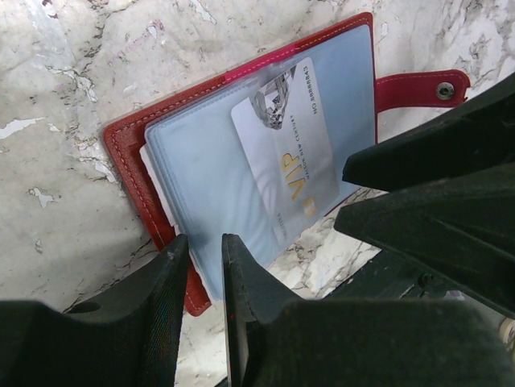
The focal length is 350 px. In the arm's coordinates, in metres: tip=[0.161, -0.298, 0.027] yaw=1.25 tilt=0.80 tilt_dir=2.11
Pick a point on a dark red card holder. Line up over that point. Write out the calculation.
Dark red card holder: pixel (433, 89)
Where the gripper would land: (196, 235)
Error right in the image ≈ 0.145 m
Error up in the image ≈ 0.063 m
Image right, in the arm's axes = (cos(yaw), sin(yaw)) = (cos(1.25), sin(1.25)) = (0.315, 0.949)
Image up, in the arm's axes = (-sin(yaw), cos(yaw)) = (-0.949, 0.315)
Move = error right * image right + error up * image up = 0.145 * (0.315, 0.949) + 0.063 * (-0.949, 0.315) = (-0.014, 0.157) m
New position = tip + move = (0.161, -0.298) + (-0.014, 0.157) = (0.147, -0.141) m
Distance to move = sqrt((-0.014)^2 + 0.157^2) = 0.158 m
Lined up before the move (within 0.02 m)? 0.158 >= 0.02, so no
